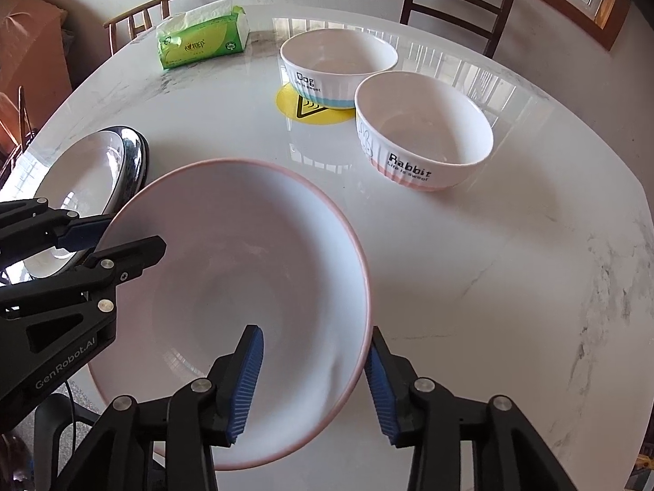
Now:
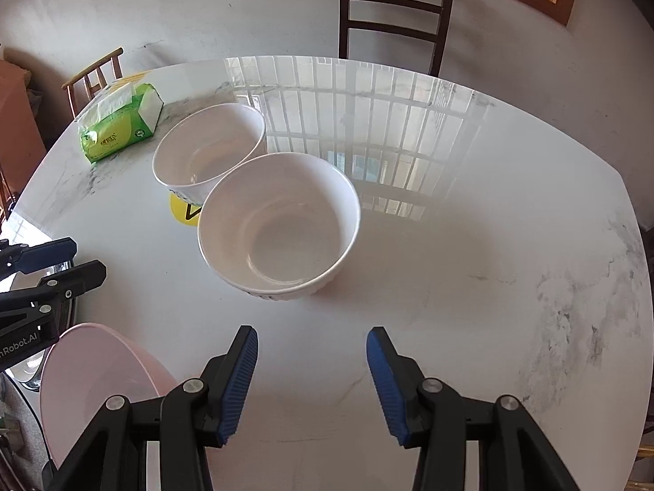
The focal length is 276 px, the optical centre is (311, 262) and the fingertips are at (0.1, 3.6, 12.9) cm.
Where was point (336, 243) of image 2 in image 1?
[454, 158]
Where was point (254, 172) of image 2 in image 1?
[393, 82]
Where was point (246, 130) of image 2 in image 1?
[364, 56]
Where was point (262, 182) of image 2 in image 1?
[397, 93]
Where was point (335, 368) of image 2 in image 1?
[457, 265]
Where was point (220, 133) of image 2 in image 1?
[337, 52]
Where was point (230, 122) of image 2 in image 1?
[351, 45]
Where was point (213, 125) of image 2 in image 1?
[333, 44]
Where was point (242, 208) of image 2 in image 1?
[376, 110]
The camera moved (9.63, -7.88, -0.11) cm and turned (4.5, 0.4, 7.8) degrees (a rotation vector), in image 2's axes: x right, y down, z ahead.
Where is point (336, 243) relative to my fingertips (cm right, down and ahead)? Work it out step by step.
Match in image 1: (454, 158)
Lens distortion: too large to triangulate
Depth by eye ≈ 23.8 cm
Right of the camera = (x - centre x) · depth / focal length = (336 - 311) · 23.8 / 276 = 2.2 cm
Down from the camera = (y - centre y) · depth / focal length = (243 - 262) · 23.8 / 276 = -1.6 cm
Offset = (right, down, depth) - fingertips = (2.2, -1.6, 23.8) - (0.1, 3.6, 12.9) = (2.1, -5.2, 10.9) cm
Between the fingers? no
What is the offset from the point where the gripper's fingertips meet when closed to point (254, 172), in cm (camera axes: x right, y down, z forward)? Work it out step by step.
Match in image 1: (393, 82)
Lens distortion: too large to triangulate
Depth by eye ≈ 21.1 cm
Right of the camera ≈ -4.6 cm
Down from the camera ≈ -7.3 cm
Offset = (right, down, depth) - fingertips = (-4.6, -7.3, 21.1) - (0.1, 3.6, 12.9) = (-4.7, -10.9, 8.2) cm
Between the fingers? no
